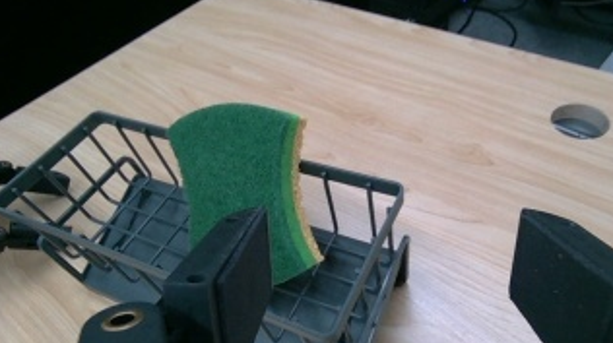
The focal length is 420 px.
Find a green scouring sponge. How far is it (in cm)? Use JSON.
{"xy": [233, 140], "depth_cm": 22.0}
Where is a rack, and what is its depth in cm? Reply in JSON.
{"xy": [111, 227], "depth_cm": 30.7}
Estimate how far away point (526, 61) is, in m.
0.445
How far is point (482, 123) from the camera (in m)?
0.394
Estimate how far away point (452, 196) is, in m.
0.344
